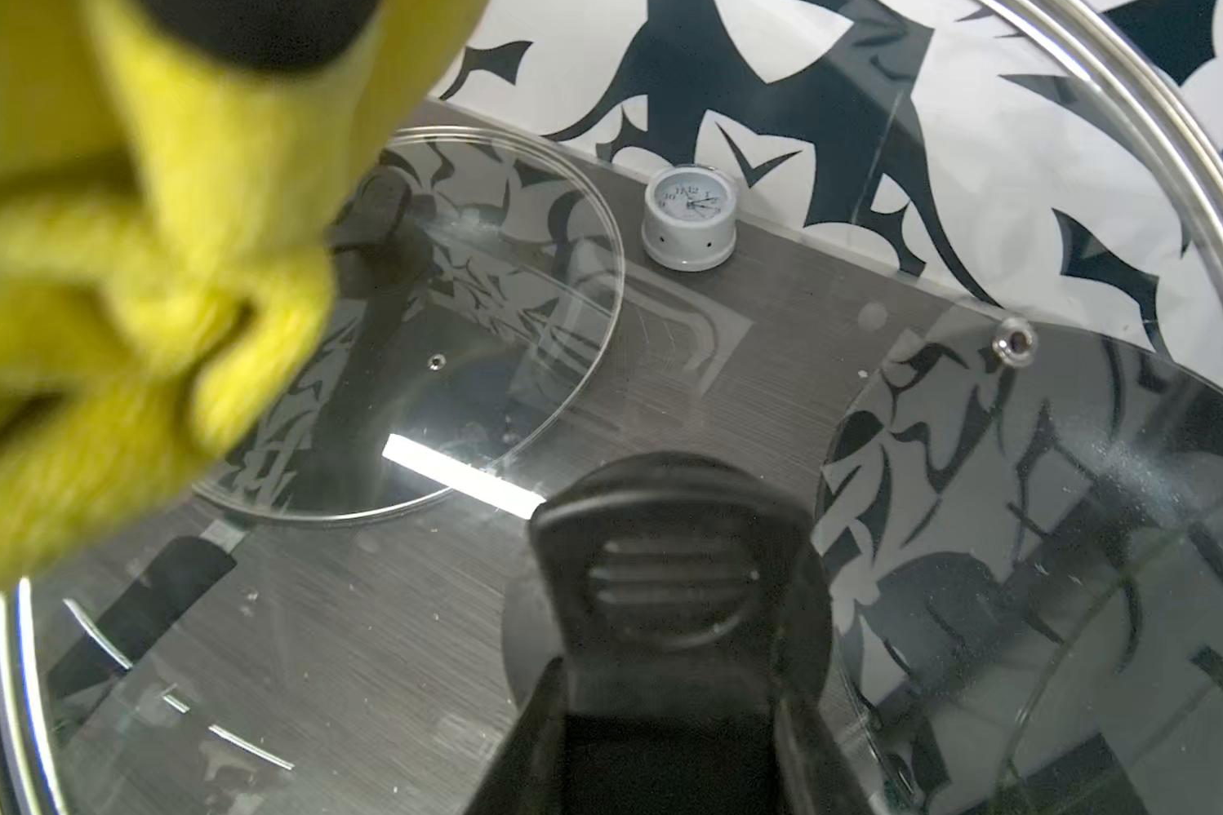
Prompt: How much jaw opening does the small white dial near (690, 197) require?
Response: 77 millimetres.

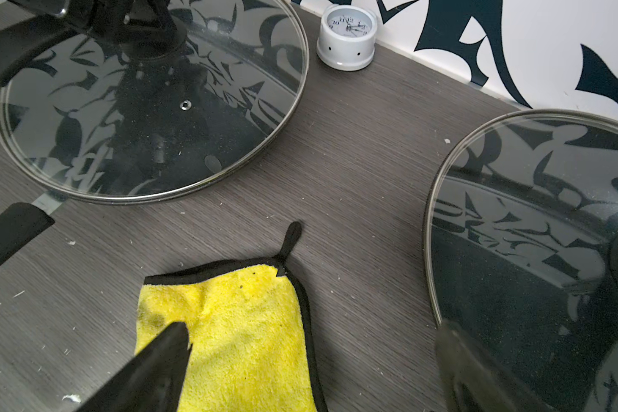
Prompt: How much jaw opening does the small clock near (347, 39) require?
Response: 77 millimetres.

